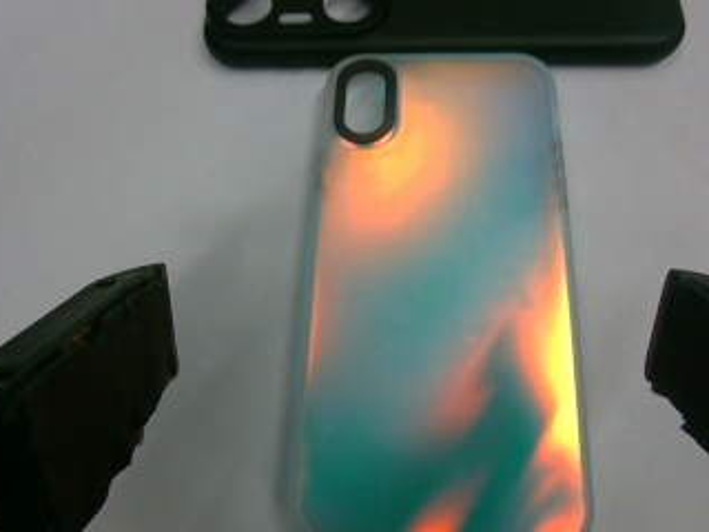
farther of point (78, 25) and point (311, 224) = point (78, 25)
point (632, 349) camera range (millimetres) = 135
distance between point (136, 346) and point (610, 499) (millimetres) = 122
